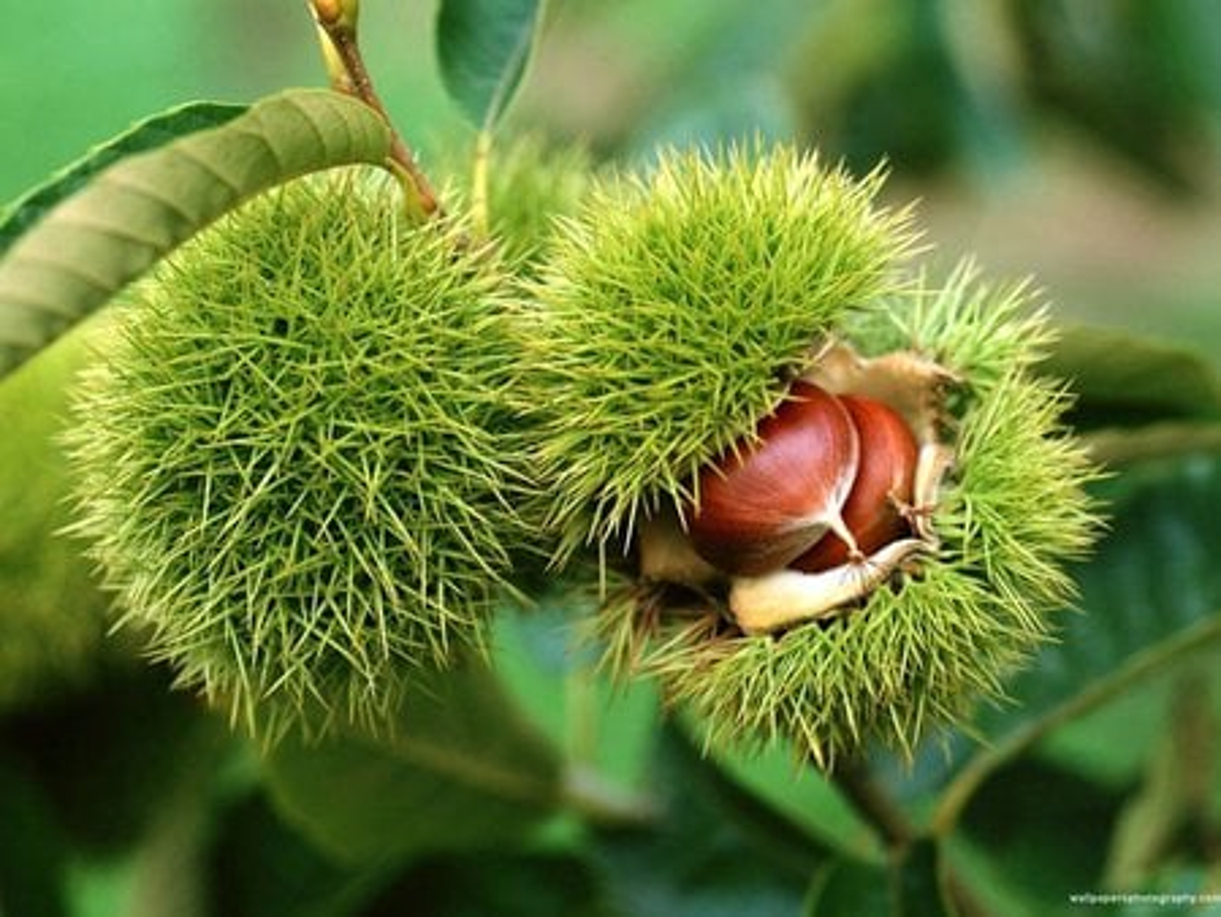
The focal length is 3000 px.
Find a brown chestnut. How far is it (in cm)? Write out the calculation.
Location: (777, 486)
Edges: (714, 565), (842, 405)
Size in the image = √((842 − 714)² + (565 − 405)²) = 205 px
True size ≈ 2.8 cm
Distance = focal length × true size ÷ size in the image = 3000 × 2.8 ÷ 205 = 41.0 cm
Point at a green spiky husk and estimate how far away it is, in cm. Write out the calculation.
Location: (307, 454)
Edges: (269, 736), (345, 172)
Size in the image = √((345 − 269)² + (736 − 172)²) = 569 px
True size ≈ 7.6 cm
Distance = focal length × true size ÷ size in the image = 3000 × 7.6 ÷ 569 = 40.1 cm
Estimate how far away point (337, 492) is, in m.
0.397
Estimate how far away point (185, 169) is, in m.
0.367
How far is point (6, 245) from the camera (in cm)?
35.7
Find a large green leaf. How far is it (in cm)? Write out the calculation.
Location: (421, 777)
Edges: (278, 804), (552, 750)
Size in the image = √((552 − 278)² + (804 − 750)²) = 279 px
True size ≈ 4.8 cm
Distance = focal length × true size ÷ size in the image = 3000 × 4.8 ÷ 279 = 51.6 cm
